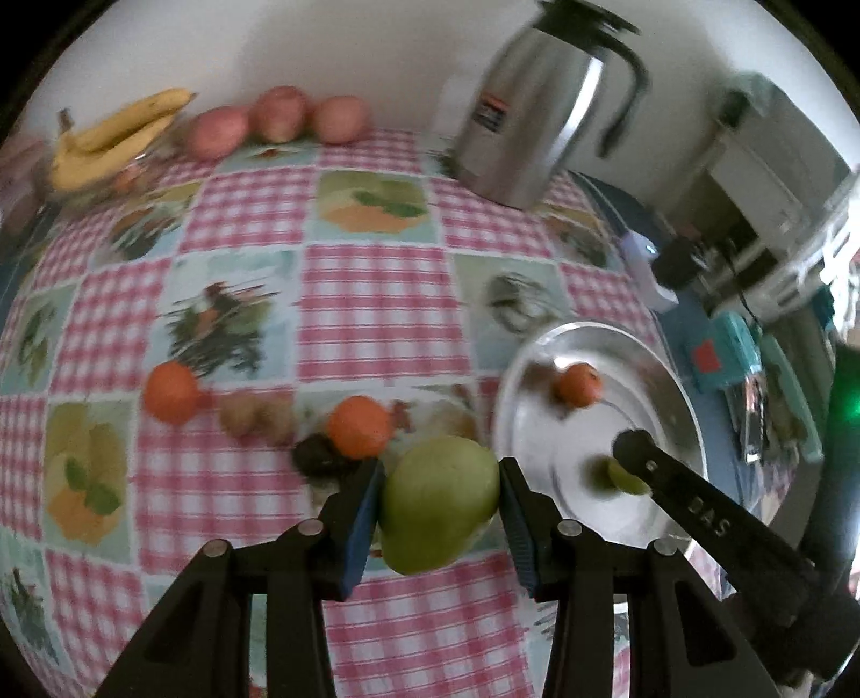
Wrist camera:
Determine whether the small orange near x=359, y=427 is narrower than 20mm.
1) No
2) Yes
1
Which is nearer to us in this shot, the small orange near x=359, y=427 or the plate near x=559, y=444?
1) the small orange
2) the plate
1
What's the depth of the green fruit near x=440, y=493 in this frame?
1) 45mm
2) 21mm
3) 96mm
3
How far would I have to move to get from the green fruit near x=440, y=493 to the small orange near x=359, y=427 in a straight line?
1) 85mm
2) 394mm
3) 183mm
1
